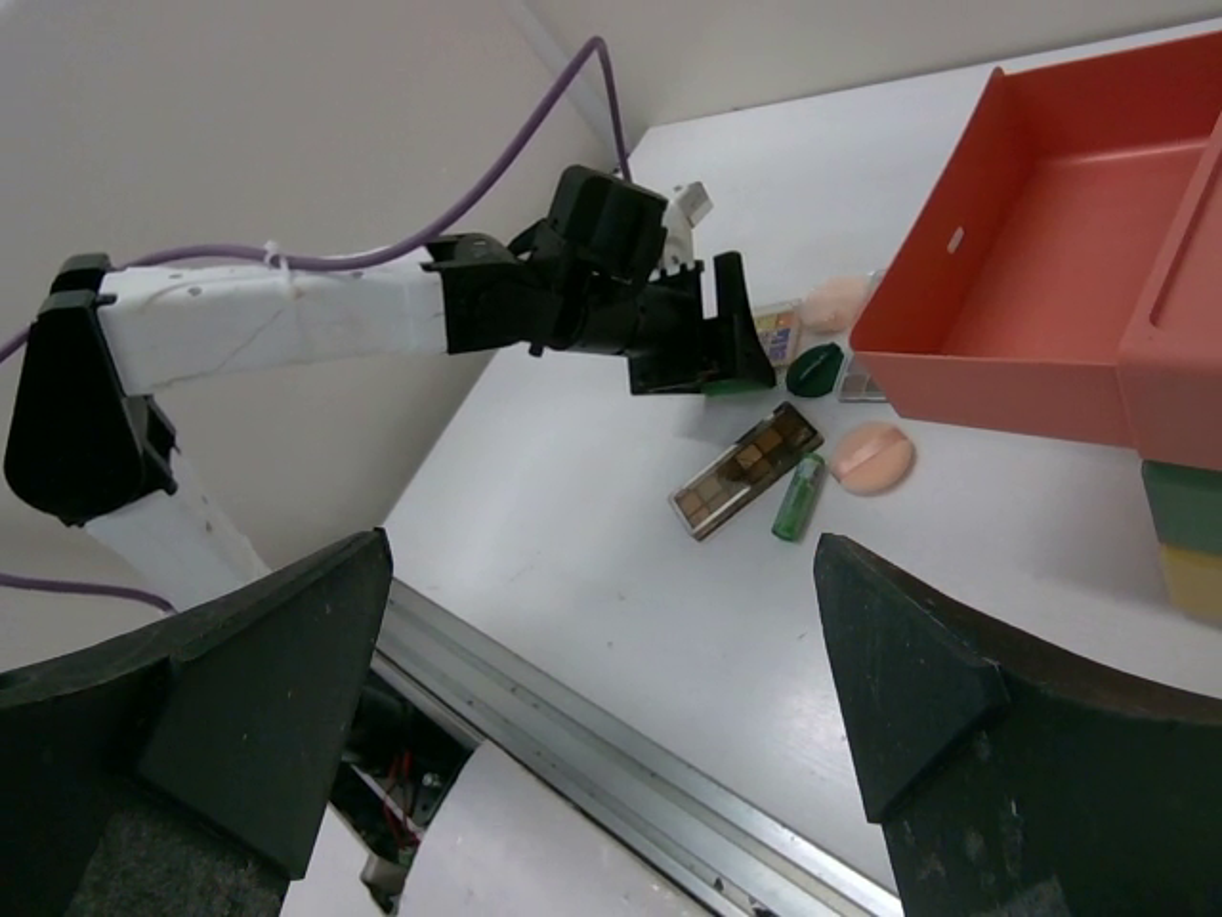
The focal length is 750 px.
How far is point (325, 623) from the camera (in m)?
0.118
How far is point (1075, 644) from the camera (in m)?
0.411
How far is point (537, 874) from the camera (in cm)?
51.3
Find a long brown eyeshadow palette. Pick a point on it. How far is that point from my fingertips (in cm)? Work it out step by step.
Where the fingertips would meet: pixel (598, 549), depth ~ 14.9 cm
Long brown eyeshadow palette: pixel (783, 438), depth ~ 60.0 cm
Forward = object depth - fingertip depth = 60.0 - 14.9 = 45.1 cm
Right of the fingertips ~ 13.0 cm
Down from the fingertips ~ -3.1 cm
Total distance = sqrt(forward**2 + right**2 + down**2) = sqrt(45.1**2 + 13.0**2 + (-3.1)**2) = 47.0 cm
